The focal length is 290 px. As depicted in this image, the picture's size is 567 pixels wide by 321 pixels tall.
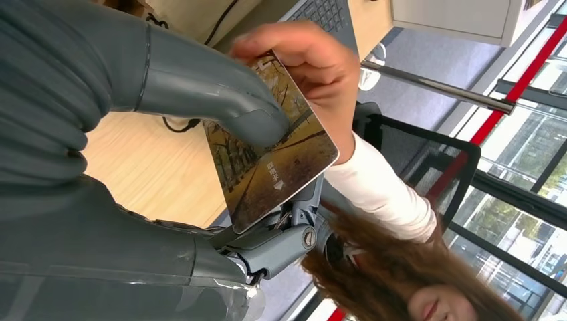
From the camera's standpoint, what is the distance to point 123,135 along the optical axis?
0.41 metres

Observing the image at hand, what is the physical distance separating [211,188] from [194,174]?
5.5 centimetres

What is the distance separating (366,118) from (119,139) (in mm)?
841

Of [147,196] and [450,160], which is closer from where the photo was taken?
[147,196]

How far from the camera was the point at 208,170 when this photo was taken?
539mm

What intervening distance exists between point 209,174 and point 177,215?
9.6 centimetres

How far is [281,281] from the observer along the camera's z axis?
2.70 metres

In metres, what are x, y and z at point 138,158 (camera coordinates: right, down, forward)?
(-0.220, -0.009, 0.436)

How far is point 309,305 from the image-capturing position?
3250 millimetres

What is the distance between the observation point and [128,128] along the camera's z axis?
406mm

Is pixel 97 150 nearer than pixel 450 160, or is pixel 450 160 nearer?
pixel 97 150

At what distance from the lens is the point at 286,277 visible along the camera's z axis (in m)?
2.73

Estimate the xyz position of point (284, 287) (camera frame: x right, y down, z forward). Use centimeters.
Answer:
(1.6, 120.1, 279.4)

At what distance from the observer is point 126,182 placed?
441 mm

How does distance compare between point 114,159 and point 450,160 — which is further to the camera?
point 450,160

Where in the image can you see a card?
[274,154]

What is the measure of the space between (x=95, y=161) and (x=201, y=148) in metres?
0.16

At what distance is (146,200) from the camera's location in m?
0.48
